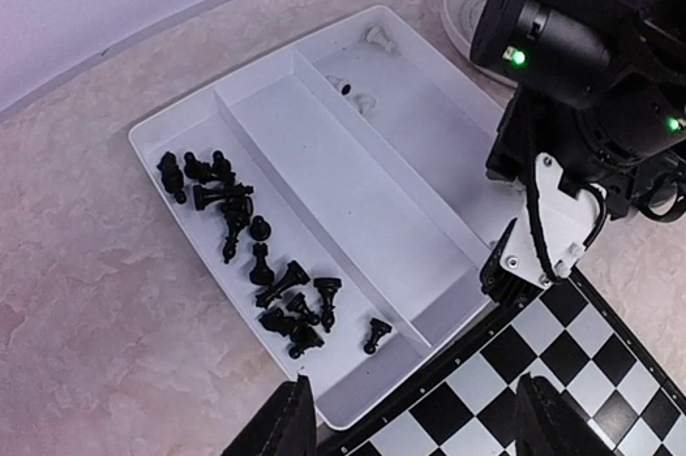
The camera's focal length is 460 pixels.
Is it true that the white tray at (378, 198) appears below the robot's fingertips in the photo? no
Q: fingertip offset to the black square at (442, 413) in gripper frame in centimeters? 2.2 centimeters right, then 17.0 centimeters down, then 11.1 centimeters forward
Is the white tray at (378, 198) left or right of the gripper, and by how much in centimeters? 2.3 centimeters left
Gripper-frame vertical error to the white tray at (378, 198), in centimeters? 8.8 centimeters down
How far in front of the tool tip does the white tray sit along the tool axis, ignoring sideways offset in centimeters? 25.0 centimeters
